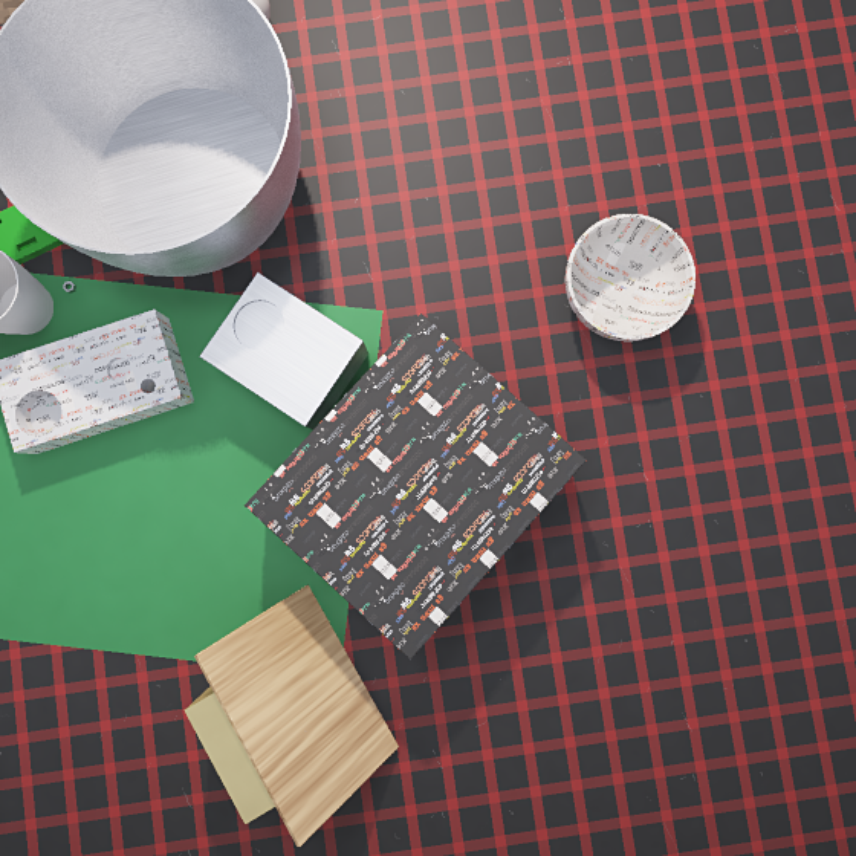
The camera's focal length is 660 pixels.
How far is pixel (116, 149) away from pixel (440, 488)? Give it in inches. 18.1 inches.
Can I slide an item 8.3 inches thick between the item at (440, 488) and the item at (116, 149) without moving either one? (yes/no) No.
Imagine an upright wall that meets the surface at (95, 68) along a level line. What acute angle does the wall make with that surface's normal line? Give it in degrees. 75°.
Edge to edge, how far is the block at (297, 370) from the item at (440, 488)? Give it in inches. 0.4 inches.
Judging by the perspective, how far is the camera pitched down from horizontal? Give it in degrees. 85°.
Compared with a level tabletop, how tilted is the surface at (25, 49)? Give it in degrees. 87°.
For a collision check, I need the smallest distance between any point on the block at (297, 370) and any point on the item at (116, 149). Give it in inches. 0.8 inches.
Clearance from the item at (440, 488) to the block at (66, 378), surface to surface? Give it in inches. 4.5 inches.
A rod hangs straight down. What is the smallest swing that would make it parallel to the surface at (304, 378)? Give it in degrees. 90°.
